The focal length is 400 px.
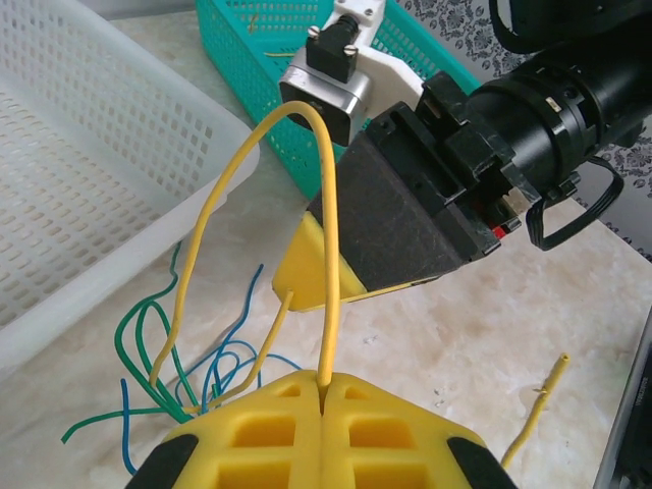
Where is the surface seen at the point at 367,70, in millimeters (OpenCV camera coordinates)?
(22, -81, 183)

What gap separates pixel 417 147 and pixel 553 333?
1.199 ft

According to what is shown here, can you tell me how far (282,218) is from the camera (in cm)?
39.3

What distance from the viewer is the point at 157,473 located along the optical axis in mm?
55

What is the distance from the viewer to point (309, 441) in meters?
0.063

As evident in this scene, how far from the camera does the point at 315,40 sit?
7.04 inches

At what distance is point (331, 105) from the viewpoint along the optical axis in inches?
7.42

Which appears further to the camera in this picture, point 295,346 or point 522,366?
point 522,366

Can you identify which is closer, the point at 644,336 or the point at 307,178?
the point at 307,178

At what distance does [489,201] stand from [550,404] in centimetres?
30.9

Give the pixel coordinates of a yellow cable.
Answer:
[330,254]

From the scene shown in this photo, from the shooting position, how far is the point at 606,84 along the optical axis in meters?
0.165

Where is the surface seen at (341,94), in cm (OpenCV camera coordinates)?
(1.1, -7.2, 18.7)

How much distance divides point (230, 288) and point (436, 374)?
0.630 feet

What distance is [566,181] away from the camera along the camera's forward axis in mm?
176

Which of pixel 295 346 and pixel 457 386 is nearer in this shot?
pixel 295 346

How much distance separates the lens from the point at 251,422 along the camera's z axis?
0.236ft

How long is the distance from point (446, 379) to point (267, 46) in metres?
0.480
